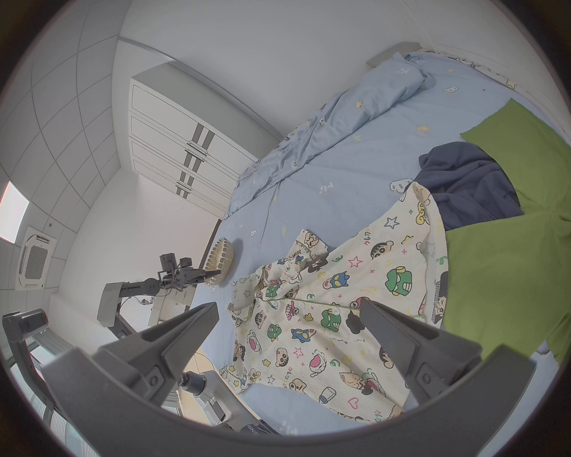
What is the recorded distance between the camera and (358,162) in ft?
1.328

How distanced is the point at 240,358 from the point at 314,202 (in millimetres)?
531

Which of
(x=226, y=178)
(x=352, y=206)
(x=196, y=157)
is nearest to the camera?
(x=352, y=206)

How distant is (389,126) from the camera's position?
36.0cm

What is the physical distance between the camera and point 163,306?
237.5cm

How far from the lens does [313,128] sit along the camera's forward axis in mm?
622

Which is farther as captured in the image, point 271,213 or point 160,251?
point 160,251

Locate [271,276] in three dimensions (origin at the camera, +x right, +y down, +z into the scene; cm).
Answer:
(-3.5, 13.3, 41.9)

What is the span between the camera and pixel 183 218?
102.42 inches

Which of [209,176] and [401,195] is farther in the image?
[209,176]

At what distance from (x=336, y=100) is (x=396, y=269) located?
0.747 m

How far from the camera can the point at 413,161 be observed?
10.47 inches

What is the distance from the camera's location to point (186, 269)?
0.440 m

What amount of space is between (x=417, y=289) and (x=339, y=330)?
0.487 ft

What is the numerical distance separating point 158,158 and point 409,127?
2.311 m

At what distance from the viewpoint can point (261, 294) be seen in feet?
1.323

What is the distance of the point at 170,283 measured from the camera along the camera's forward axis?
0.415m

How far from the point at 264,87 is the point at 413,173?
1.599 m

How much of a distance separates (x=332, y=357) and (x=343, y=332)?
4.7cm

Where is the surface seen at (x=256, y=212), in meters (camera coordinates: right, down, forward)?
(-0.152, -0.090, 0.825)

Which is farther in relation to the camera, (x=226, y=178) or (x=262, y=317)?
(x=226, y=178)

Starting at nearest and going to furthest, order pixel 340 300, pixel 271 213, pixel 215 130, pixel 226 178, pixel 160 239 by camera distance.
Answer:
1. pixel 340 300
2. pixel 271 213
3. pixel 215 130
4. pixel 226 178
5. pixel 160 239

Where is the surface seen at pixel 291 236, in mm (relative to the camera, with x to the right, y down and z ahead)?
(23, 25, 486)
